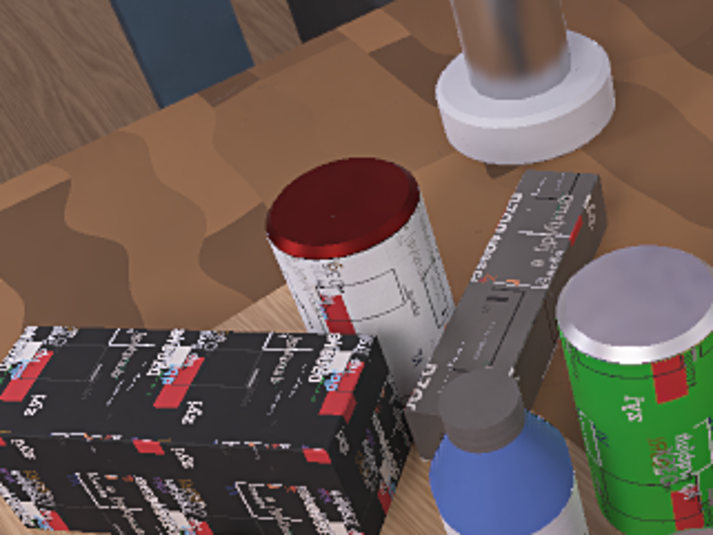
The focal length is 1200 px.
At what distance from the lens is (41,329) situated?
24.41 inches

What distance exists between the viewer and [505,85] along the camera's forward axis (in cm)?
73.4

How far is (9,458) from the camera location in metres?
0.580

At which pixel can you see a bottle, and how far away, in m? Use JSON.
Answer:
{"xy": [511, 511], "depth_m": 0.433}

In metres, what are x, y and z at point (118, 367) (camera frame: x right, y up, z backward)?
(-0.108, -0.047, -0.582)

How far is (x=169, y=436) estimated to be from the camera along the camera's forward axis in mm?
537

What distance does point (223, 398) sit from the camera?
546 mm

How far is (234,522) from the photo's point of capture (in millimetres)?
564

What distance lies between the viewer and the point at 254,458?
1.715 ft

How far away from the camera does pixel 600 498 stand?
51.2 cm
